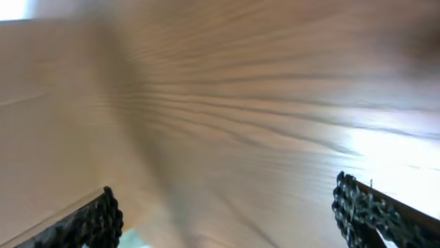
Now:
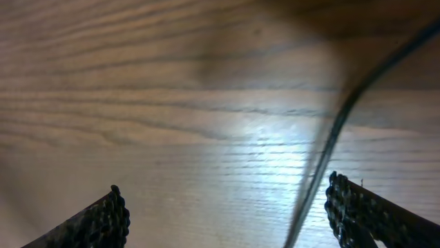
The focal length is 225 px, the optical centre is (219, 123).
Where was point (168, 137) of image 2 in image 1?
[290, 144]
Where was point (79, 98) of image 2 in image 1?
[216, 103]
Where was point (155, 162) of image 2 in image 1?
[275, 163]
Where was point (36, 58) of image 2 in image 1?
[188, 71]
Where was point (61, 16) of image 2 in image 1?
[211, 40]
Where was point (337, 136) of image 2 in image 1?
out of view
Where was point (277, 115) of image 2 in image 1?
[419, 138]
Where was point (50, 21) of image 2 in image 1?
[202, 44]
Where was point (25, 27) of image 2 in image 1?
[184, 48]
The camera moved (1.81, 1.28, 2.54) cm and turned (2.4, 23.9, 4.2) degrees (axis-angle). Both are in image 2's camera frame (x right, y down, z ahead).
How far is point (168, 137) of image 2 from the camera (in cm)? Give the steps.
Same point in image 1: (290, 144)
Lens distortion: small
With the camera's turn undone = (290, 144) rotated by (-2.4, -23.9, -4.2) degrees = (196, 151)
Disparity in x = 196 − 168 = 28 px
Pixels from centre = 196 − 219 = -23 px
Depth = (focal length × move right − pixels from centre × move ahead) ÷ disparity = (225 × 1.81 − (-23) × 2.54) ÷ 28 = (407.25 − (-58.42)) ÷ 28 = 465.67 ÷ 28 = 16.6 cm
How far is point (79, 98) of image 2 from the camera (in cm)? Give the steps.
Same point in image 1: (216, 103)
Lens distortion: small
With the camera's turn undone = (216, 103) rotated by (-2.4, -23.9, -4.2) degrees = (115, 115)
Disparity in x = 115 − 79 = 36 px
Pixels from centre = 115 − 219 = -104 px
Depth = (focal length × move right − pixels from centre × move ahead) ÷ disparity = (225 × 1.81 − (-104) × 2.54) ÷ 36 = (407.25 − (-264.16)) ÷ 36 = 671.41 ÷ 36 = 18.7 cm
